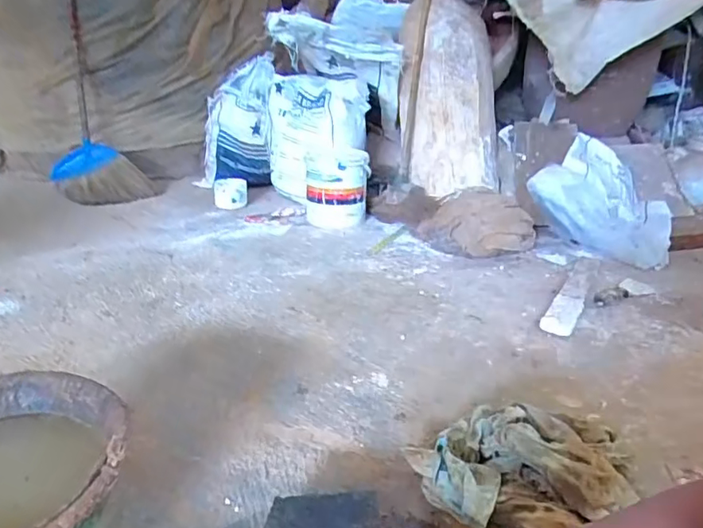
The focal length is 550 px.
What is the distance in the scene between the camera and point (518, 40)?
5.294ft

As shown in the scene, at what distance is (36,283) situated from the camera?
3.724 feet

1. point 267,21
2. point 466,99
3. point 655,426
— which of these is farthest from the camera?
point 267,21

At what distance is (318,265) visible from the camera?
1266 mm

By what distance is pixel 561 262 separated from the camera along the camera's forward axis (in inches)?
51.61

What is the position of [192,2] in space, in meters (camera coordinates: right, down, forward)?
(-0.526, -0.862, 1.808)

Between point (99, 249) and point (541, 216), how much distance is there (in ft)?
3.627

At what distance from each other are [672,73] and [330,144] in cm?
132.3

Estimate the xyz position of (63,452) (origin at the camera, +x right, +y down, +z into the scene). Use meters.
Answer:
(-0.291, 0.191, 0.553)

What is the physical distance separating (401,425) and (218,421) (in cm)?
25.9

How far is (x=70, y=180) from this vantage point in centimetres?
174.9

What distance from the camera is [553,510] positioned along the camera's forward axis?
56.8cm

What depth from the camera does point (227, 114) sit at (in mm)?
1740

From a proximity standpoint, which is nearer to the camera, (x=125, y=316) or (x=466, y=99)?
(x=125, y=316)

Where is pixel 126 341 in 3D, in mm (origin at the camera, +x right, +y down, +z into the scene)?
(-383, 132, 931)

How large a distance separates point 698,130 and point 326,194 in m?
1.229

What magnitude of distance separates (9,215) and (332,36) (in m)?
1.032

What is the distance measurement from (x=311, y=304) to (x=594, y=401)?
533 millimetres

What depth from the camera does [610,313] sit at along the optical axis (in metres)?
1.066

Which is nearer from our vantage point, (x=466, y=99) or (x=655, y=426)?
(x=655, y=426)

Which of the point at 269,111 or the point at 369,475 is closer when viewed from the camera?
the point at 369,475

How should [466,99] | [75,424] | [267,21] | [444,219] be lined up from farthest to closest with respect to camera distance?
[267,21]
[466,99]
[444,219]
[75,424]

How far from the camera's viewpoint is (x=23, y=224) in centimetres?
148.3
